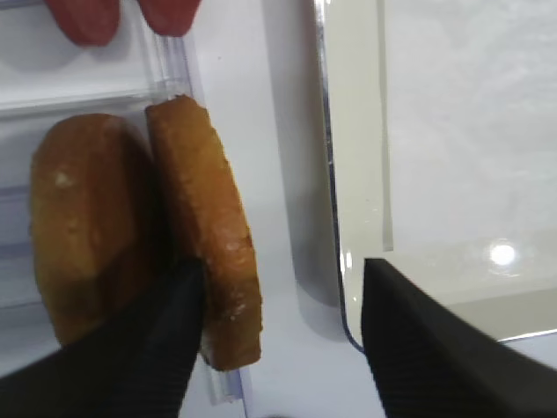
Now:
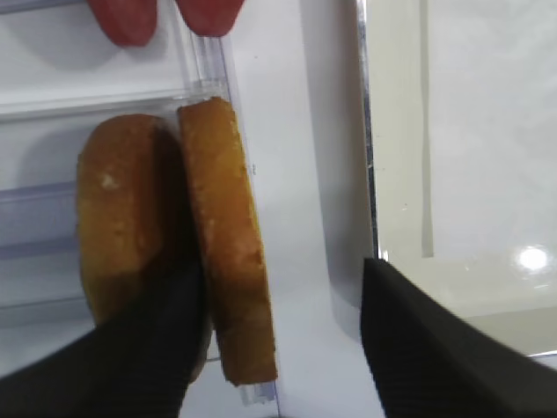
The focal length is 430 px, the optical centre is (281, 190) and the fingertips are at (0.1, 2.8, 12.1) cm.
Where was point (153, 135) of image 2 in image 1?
[109, 133]
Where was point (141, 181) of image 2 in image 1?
[97, 179]
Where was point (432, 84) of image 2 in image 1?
[390, 84]
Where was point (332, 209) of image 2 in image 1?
[296, 209]
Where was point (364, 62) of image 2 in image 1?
[323, 62]
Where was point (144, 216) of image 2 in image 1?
[100, 214]
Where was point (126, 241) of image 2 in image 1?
[80, 238]
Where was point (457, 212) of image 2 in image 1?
[415, 206]
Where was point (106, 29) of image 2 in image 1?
[64, 28]
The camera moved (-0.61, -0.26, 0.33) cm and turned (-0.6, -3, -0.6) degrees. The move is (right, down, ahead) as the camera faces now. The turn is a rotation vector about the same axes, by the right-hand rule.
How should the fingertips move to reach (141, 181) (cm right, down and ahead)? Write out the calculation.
In image 1: (97, 179)
Lens distortion: small
With the camera's turn undone = (97, 179) rotated by (0.6, 3, 0.6) degrees = (123, 173)
Shift in x = 123 - 141 = -18 px
Pixels from centre = 123 - 281 = -158 px
Depth = (focal length · move right - pixels from centre · move ahead) / shift = (430 · (-0.61) - (-158) · 0.33) / (-18) = (-262.3 - (-52.14)) / (-18) = -210.16 / (-18) = 11.7 cm
Right of the camera = (x - centre x) · depth / focal length = (141 - 281) · 11.7 / 430 = -3.8 cm
Down from the camera = (y - centre y) · depth / focal length = (181 - 190) · 11.7 / 430 = -0.2 cm
Offset = (right, down, depth) - fingertips = (-3.8, -0.2, 11.7) - (0.1, 2.8, 12.1) = (-3.9, -3.0, -0.4) cm
Between the fingers? no
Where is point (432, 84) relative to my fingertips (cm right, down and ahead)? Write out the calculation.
In image 1: (390, 84)
Lens distortion: small
With the camera's turn undone = (390, 84) rotated by (0.6, 3, 0.6) degrees = (416, 79)
Shift in x = 416 - 432 = -16 px
Pixels from centre = 416 - 281 = 135 px
Depth = (focal length · move right - pixels from centre · move ahead) / shift = (430 · (-0.61) - 135 · 0.33) / (-16) = (-262.3 - 44.55) / (-16) = -306.85 / (-16) = 19.2 cm
Right of the camera = (x - centre x) · depth / focal length = (432 - 281) · 19.2 / 430 = 6.7 cm
Down from the camera = (y - centre y) · depth / focal length = (84 - 190) · 19.2 / 430 = -4.7 cm
Offset = (right, down, depth) - fingertips = (6.7, -4.7, 19.2) - (0.1, 2.8, 12.1) = (6.6, -7.5, 7.1) cm
Between the fingers? no
